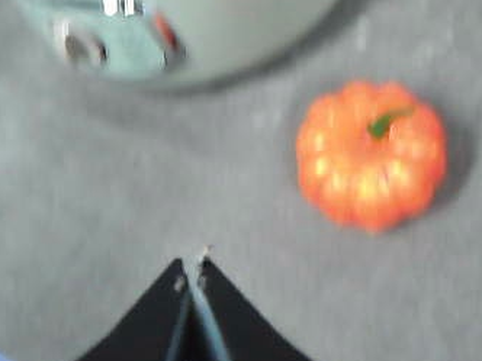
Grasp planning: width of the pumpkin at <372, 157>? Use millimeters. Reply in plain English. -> About 76 mm across.
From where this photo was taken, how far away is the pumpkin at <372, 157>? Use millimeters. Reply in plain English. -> That's 341 mm.
